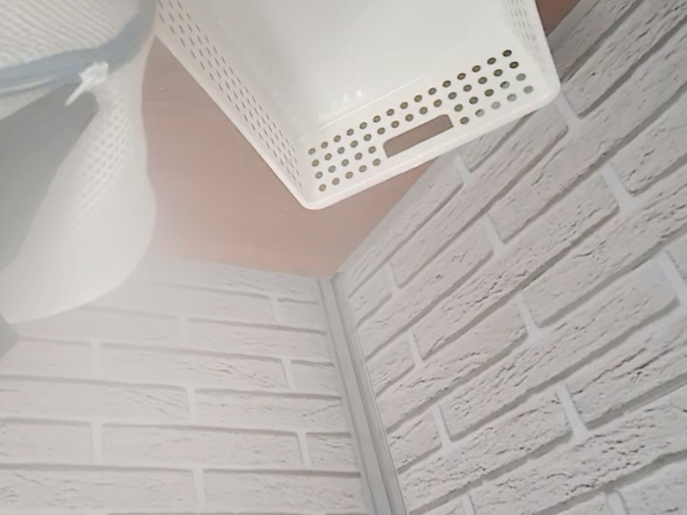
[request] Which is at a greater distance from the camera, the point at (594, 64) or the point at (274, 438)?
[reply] The point at (274, 438)
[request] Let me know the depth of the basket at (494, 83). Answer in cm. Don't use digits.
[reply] Sixty-six centimetres
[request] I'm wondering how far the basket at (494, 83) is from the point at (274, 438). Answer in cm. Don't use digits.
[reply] Forty-seven centimetres
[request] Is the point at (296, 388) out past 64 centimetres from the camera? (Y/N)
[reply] Y
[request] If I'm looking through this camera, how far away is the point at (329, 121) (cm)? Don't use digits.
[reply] Seventy centimetres
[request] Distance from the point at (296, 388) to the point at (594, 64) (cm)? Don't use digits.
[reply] Fifty centimetres
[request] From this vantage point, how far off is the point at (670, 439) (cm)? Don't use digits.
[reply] Sixty-two centimetres
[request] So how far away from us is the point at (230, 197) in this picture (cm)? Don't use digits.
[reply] Seventy-seven centimetres
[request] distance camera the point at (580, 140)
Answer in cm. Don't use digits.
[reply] Seventy centimetres
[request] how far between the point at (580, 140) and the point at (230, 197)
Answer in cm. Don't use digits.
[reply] Thirty-seven centimetres
